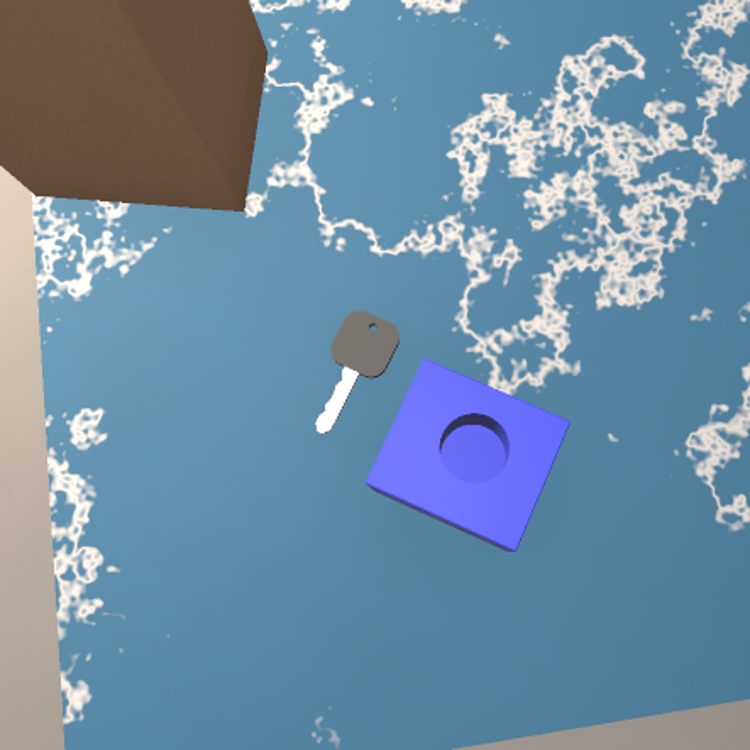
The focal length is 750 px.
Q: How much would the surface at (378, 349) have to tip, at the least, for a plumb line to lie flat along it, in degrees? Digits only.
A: 90
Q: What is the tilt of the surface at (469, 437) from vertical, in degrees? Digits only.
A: 90
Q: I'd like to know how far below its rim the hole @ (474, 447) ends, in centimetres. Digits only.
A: 2.7
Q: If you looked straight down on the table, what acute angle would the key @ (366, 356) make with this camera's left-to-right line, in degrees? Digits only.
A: 64
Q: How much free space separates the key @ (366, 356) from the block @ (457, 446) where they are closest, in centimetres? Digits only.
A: 1.9
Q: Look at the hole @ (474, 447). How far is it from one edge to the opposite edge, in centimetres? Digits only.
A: 2.8
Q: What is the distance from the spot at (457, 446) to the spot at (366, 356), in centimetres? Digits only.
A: 6.1
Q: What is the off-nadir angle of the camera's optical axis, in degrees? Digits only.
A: 15
